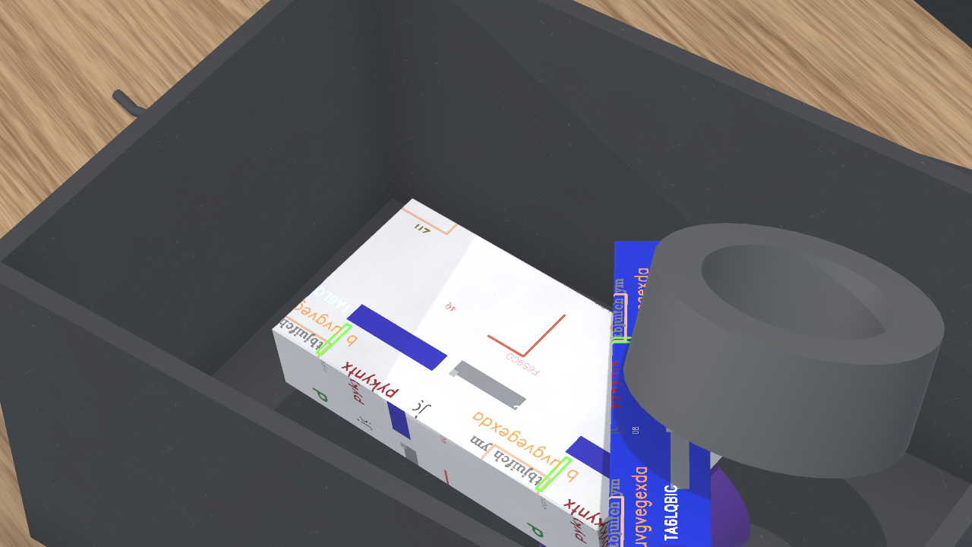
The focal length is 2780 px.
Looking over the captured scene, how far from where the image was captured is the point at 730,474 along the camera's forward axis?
1.215 metres

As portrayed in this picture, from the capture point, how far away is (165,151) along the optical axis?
1148 mm

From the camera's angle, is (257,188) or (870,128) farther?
(870,128)

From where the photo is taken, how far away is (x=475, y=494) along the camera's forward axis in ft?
3.669

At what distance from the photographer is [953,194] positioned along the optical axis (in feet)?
3.616

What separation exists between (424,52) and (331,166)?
70 mm

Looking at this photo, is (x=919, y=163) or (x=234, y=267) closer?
(x=919, y=163)

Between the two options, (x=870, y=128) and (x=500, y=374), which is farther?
(x=870, y=128)

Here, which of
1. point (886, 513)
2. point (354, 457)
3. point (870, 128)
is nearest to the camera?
point (354, 457)

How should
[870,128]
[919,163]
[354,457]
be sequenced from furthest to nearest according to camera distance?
[870,128]
[919,163]
[354,457]

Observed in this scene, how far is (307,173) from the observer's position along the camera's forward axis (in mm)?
1256

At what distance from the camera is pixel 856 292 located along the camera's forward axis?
1.079 meters

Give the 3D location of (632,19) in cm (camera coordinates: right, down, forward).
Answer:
(7.5, -13.0, 142.6)

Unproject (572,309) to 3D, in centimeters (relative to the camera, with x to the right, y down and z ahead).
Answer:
(3.5, 1.5, 113.6)

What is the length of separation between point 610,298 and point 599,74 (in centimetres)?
13.6

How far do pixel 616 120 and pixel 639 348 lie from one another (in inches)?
7.04

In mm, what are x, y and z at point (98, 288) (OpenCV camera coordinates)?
(-160, 6, 1148)

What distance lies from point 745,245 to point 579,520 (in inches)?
4.89

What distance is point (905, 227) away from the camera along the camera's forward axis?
1.131 metres

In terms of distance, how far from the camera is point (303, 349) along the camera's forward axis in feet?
3.738

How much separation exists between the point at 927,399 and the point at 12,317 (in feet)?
1.279

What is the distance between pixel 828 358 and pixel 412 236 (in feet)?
0.766

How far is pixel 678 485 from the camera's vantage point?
41.22 inches
